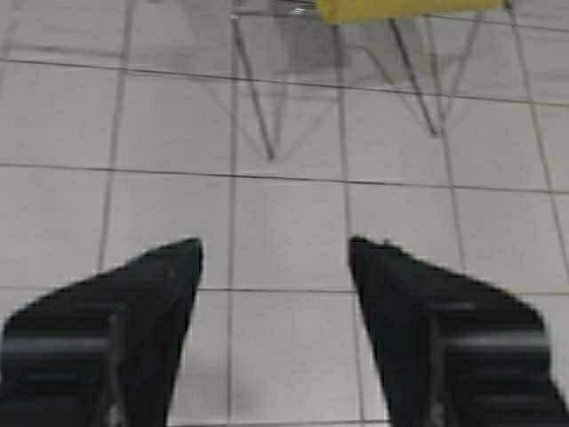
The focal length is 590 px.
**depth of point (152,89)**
Roughly 146.0 cm.

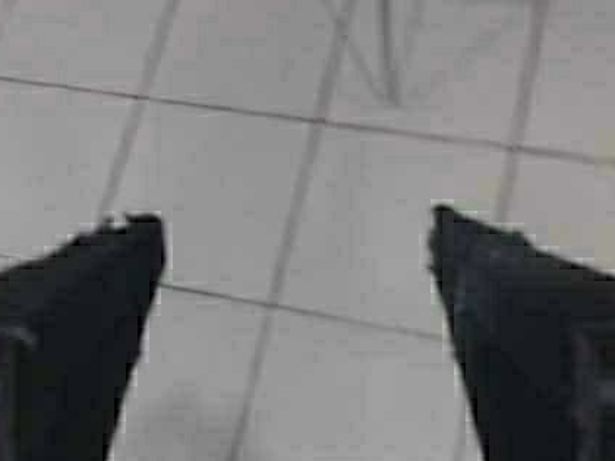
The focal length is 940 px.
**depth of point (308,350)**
Roughly 126.7 cm.

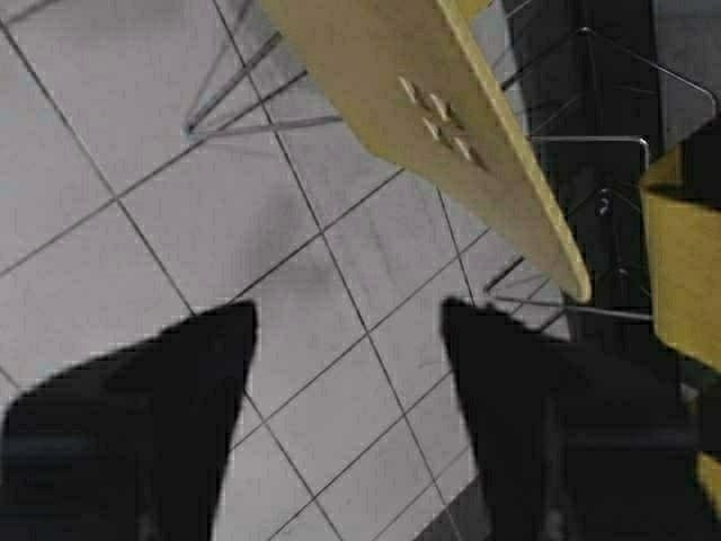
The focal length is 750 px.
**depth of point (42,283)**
Roughly 109.3 cm.

